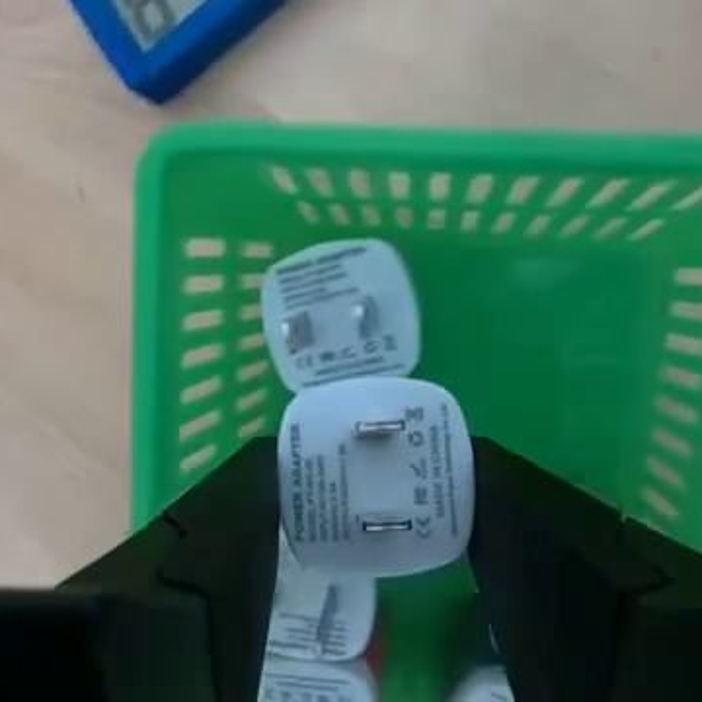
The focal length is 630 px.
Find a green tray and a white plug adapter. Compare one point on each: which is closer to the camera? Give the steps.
Green tray: pixel (658, 273), depth ≈ 14.3 cm
White plug adapter: pixel (375, 449), depth ≈ 9.2 cm
Depths: 9.2 < 14.3
Closer to the camera: white plug adapter
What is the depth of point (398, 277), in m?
0.122
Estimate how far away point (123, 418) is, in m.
0.176
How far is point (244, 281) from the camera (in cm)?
14.0
